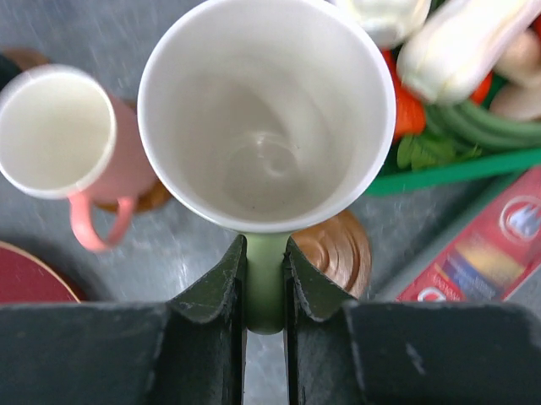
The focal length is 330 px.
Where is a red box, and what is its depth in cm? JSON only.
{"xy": [482, 261], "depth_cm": 24.3}
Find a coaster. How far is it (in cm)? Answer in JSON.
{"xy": [338, 252], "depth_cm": 28.1}
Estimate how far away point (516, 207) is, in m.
0.244
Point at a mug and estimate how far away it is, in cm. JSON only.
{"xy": [266, 118], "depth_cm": 15.1}
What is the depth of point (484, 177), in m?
0.286
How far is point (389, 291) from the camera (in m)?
0.258
